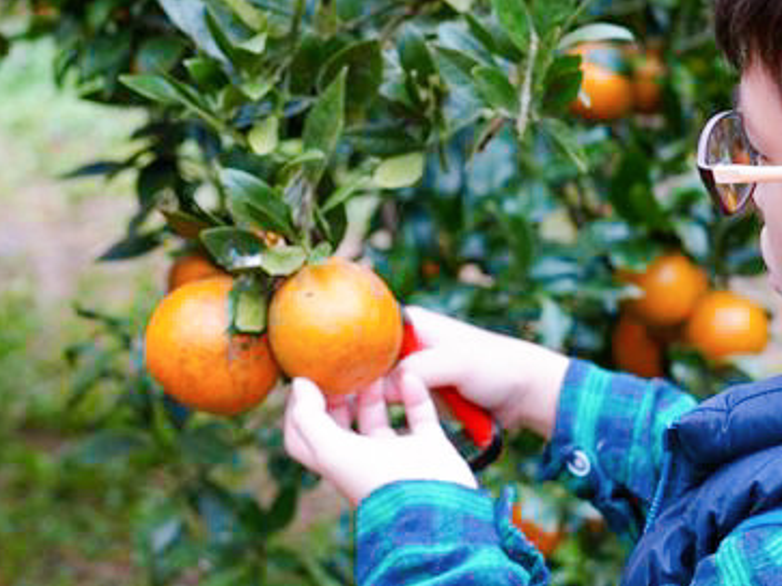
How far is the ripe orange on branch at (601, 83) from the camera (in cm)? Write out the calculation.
Opposite edges: (602, 46), (602, 122)
True span ≈ 7.5 cm
Span in pixels = 122 - 46 = 76 px
Focal length ≈ 1790 px
Distance = focal length · true span / span in pixels = 1790 · 7.5 / 76 = 176.6 cm
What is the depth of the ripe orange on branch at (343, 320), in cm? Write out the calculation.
Opposite edges: (335, 258), (335, 399)
True span ≈ 8.2 cm
Span in pixels = 399 - 258 = 141 px
Distance = focal length · true span / span in pixels = 1790 · 8.2 / 141 = 104.1 cm
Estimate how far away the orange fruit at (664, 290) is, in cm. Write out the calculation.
Opposite edges: (693, 261), (642, 321)
True span ≈ 7.4 cm
Span in pixels = √((693 - 642)² + (321 - 261)²) = 79 px
Distance = focal length · true span / span in pixels = 1790 · 7.4 / 79 = 167.7 cm
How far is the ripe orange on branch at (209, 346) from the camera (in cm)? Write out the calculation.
Opposite edges: (170, 290), (238, 414)
True span ≈ 8.7 cm
Span in pixels = √((238 - 170)² + (414 - 290)²) = 141 px
Distance = focal length · true span / span in pixels = 1790 · 8.7 / 141 = 110.4 cm
